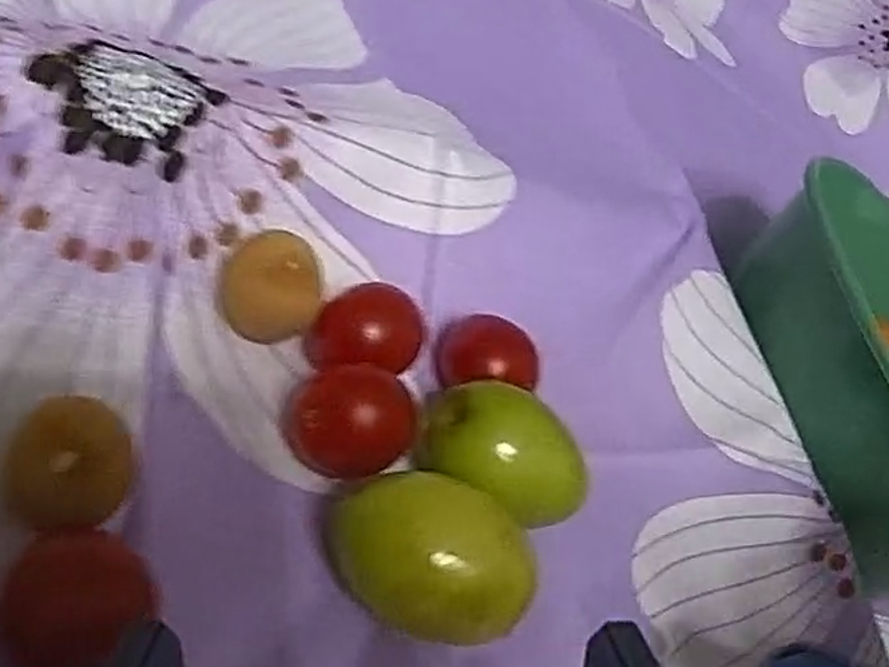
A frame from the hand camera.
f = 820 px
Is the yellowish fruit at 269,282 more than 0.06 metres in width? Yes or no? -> no
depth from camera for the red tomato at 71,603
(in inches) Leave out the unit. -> 5.2
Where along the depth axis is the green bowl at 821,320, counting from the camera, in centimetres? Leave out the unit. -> 25.7
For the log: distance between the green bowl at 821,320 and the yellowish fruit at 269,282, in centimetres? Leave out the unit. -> 18.9
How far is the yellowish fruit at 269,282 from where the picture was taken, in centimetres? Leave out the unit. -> 19.3
